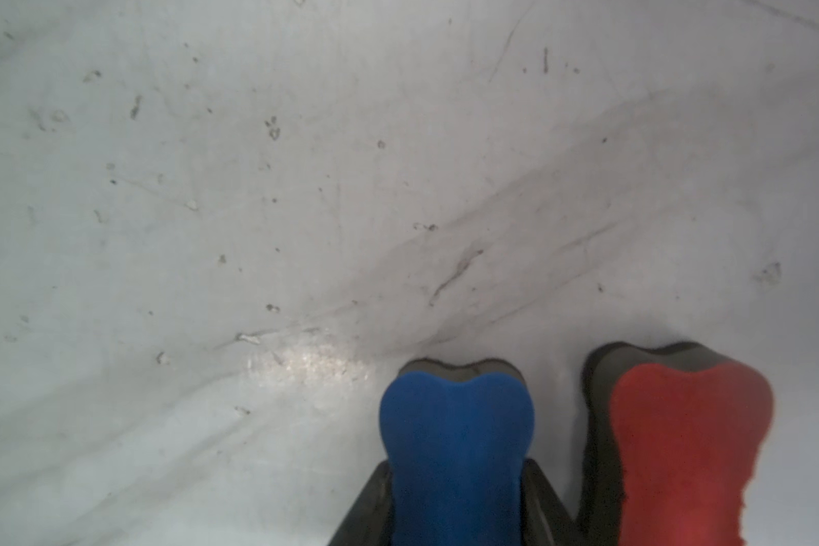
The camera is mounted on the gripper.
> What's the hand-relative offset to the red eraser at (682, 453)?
Right: 50 millimeters, up: 21 millimeters, back: 9 millimeters
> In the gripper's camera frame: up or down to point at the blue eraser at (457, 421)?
Up
